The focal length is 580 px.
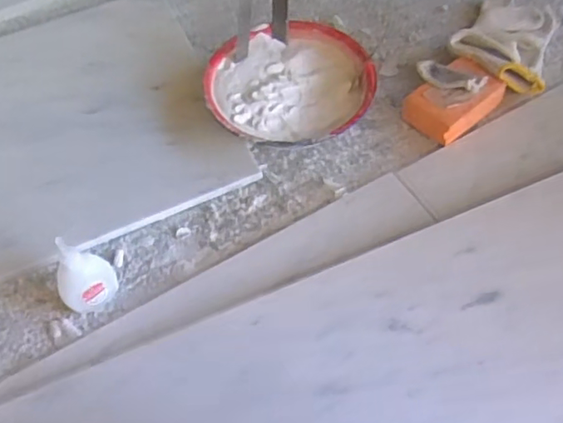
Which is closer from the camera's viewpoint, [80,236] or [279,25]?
[80,236]

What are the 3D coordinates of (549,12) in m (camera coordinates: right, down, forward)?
(0.306, -0.227, 0.664)

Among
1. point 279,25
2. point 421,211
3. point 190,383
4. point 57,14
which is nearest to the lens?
point 190,383

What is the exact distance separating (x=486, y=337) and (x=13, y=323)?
0.388 metres

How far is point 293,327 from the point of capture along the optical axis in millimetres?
462

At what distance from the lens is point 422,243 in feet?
1.628

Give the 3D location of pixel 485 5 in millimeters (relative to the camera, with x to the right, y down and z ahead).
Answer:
(233, -235, 664)

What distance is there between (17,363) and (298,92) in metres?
0.349

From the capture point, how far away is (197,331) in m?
0.467

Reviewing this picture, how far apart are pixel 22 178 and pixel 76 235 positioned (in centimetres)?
7.9

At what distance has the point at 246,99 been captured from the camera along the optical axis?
0.558 meters

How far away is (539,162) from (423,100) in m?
0.122

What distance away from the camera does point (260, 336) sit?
45.8 cm

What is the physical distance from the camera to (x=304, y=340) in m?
0.456

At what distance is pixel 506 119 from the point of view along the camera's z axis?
0.571 meters

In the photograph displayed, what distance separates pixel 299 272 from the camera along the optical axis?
494mm

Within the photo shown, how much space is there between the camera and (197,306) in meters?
0.481

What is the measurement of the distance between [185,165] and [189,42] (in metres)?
0.164

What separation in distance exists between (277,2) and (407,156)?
0.204m

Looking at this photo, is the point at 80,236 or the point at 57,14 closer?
the point at 80,236

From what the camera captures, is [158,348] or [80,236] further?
[80,236]

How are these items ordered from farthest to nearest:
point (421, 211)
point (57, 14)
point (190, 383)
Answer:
point (57, 14) → point (421, 211) → point (190, 383)

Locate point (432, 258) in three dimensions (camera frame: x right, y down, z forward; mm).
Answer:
(127, 40, 488)
